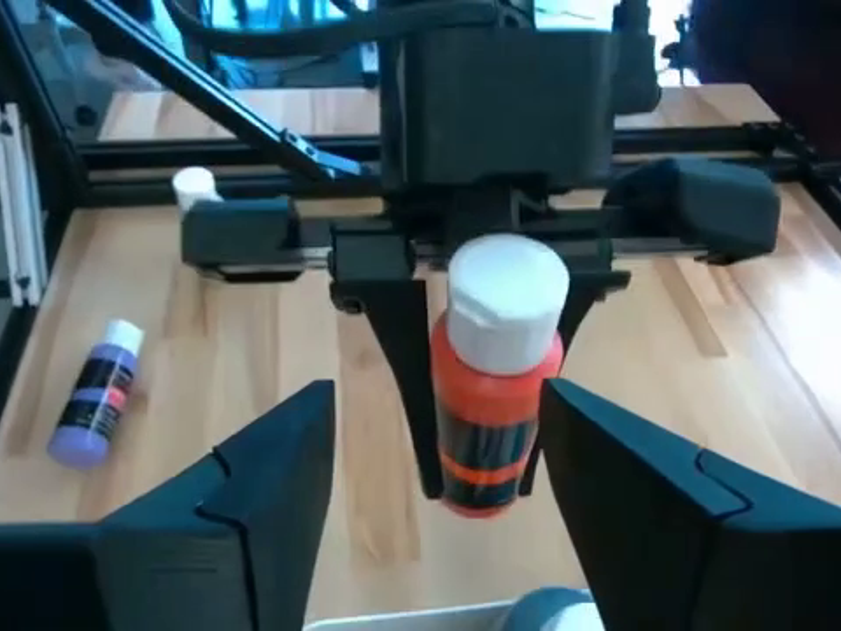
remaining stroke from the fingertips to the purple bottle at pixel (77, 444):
20.0 cm
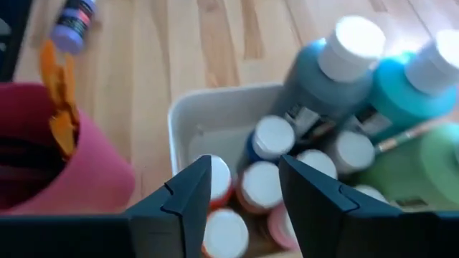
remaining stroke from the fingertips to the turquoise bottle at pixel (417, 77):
3.8 cm
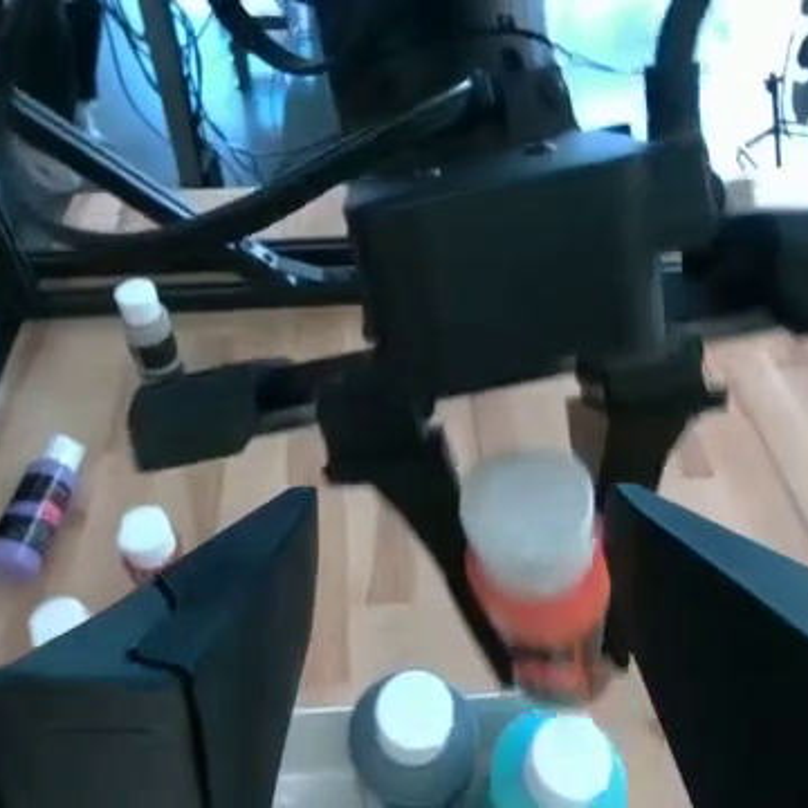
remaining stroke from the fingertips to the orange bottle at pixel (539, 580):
3.3 cm
